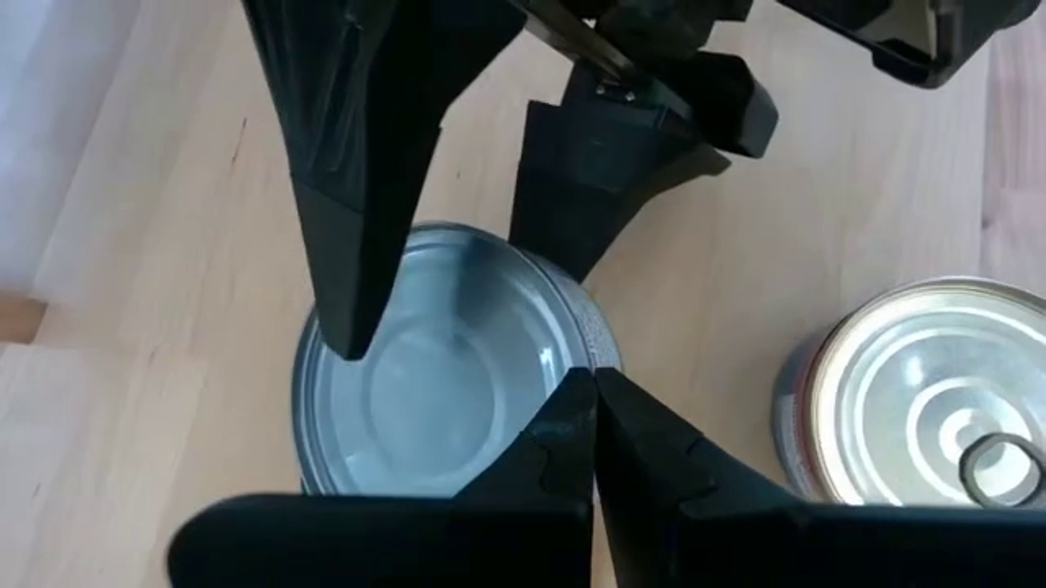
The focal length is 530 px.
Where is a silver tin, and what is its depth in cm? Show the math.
Pixel: (412, 415)
Edge pixels: (301, 465), (553, 268)
Size in the image = √((553 - 301)² + (465 - 268)²) = 320 px
Actual size ≈ 7.5 cm
Depth = focal length × actual size / size in the image = 530 × 7.5 / 320 = 12.4 cm
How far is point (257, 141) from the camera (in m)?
0.230
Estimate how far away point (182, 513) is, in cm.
19.9
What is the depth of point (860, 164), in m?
0.201
